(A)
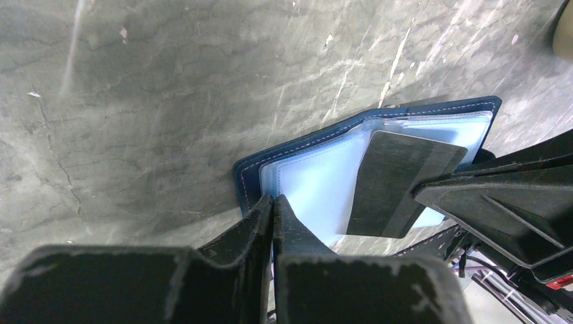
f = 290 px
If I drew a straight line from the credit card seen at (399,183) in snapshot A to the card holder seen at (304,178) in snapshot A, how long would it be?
6.4 centimeters

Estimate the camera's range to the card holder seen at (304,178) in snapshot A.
15.3 centimeters

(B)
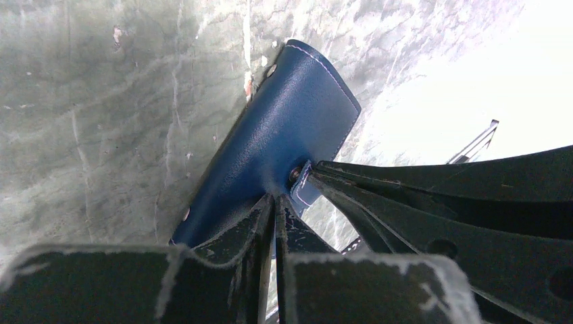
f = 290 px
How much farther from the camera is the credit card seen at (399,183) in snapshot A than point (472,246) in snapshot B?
9.0 centimeters

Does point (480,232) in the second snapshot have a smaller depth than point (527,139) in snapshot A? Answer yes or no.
yes

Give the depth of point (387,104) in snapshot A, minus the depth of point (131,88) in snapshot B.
7.1 centimeters

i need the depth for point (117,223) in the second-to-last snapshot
11.7 centimeters

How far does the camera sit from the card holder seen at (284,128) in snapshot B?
13.6 centimeters

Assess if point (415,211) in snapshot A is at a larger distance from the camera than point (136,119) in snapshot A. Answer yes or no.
yes

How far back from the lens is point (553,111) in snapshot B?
55.3 centimeters

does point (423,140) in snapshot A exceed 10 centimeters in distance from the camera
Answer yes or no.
yes

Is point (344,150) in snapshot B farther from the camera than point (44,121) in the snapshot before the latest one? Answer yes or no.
yes

